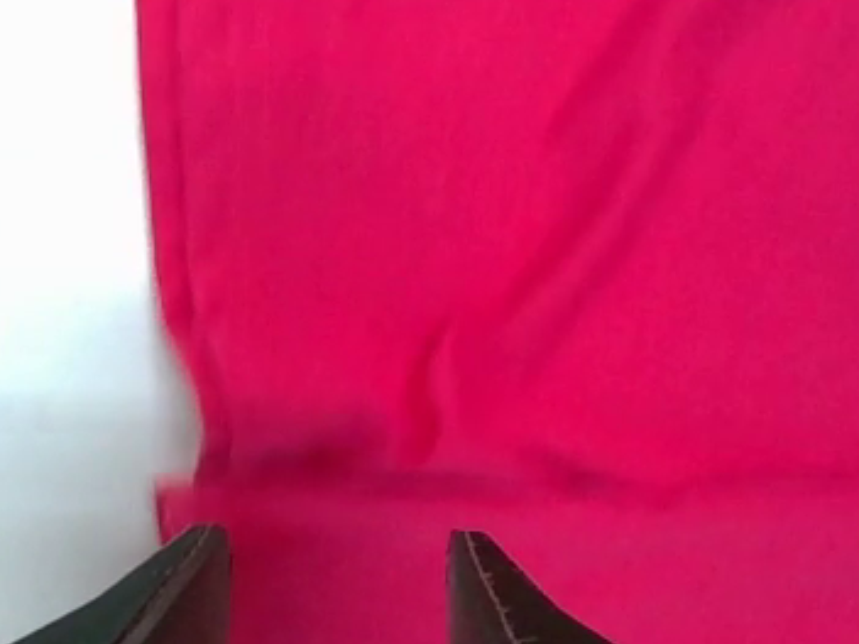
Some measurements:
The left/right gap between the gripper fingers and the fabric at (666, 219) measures 78 mm to the right.
